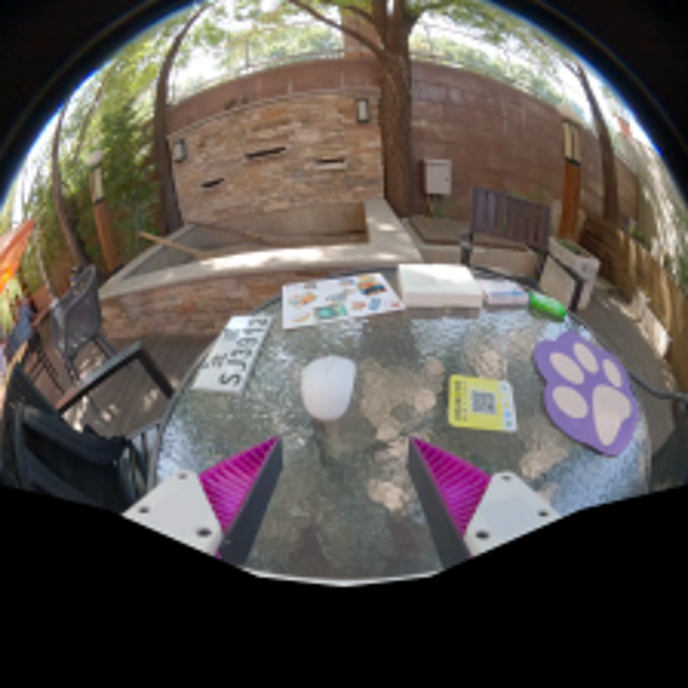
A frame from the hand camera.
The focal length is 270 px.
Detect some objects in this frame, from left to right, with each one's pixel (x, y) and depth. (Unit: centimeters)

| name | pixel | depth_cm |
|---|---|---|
| sticker sheet | [228, 367] | 36.9 |
| sticker sheet | [311, 302] | 49.1 |
| white computer mouse | [327, 385] | 29.8 |
| white box | [419, 284] | 46.9 |
| gray electrical box | [437, 173] | 253.6 |
| yellow QR code card | [483, 403] | 29.5 |
| brown wooden chair | [499, 219] | 112.8 |
| green object | [542, 302] | 43.0 |

